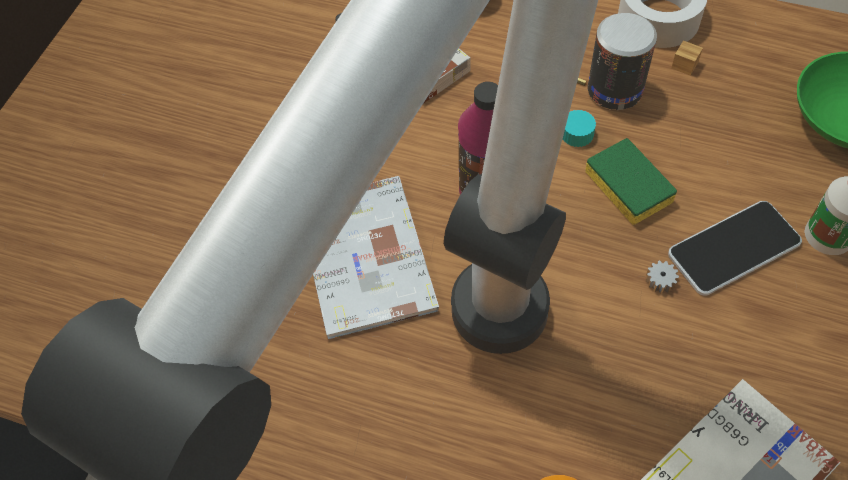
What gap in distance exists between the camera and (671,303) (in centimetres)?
103.1

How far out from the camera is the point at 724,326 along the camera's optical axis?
1.013 metres

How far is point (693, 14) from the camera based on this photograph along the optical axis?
1.204 meters

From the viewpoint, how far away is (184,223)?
3.669ft

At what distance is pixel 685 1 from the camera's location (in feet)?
4.129

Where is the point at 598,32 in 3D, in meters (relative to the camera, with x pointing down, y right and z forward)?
(-0.259, 0.218, 1.113)

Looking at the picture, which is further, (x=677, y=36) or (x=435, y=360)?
(x=677, y=36)

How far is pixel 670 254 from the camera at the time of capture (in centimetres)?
105.7

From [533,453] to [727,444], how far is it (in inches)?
7.78

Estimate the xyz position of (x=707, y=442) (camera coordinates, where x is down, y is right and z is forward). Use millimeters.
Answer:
(207, 290, 911)

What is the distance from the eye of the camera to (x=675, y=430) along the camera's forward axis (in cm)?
95.2

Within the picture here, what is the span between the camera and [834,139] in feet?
3.597

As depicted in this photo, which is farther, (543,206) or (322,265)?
(322,265)

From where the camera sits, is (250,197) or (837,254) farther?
(837,254)

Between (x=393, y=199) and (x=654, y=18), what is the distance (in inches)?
17.28

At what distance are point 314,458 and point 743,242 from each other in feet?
1.833
